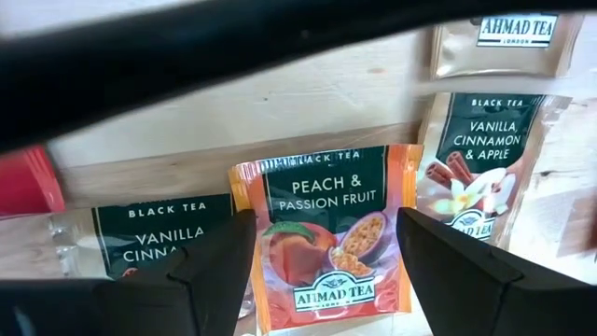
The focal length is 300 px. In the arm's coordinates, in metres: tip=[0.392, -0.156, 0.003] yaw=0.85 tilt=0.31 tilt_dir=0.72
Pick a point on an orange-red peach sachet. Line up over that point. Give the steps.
Orange-red peach sachet: at (326, 232)
Spot straight below the gripper: (328, 223)
Offset right in the image ≈ 0.000 m
Offset up in the image ≈ -0.004 m
Image right, in the arm's axes = (cos(yaw), sin(yaw)) = (cos(0.85), sin(0.85)) = (0.660, 0.751)
Image up, in the arm's axes = (-sin(yaw), cos(yaw)) = (-0.751, 0.660)
Move = offset right × image right + offset up × image up = 0.000 × (0.660, 0.751) + (-0.004) × (-0.751, 0.660) = (0.003, -0.003) m
Target = tip + move = (0.392, -0.156) + (0.003, -0.003) = (0.395, -0.159) m
Length of the move = √(0.003² + (-0.003)²) = 0.004 m
Already lined up (within 0.02 m)? 0.004 < 0.02, so yes
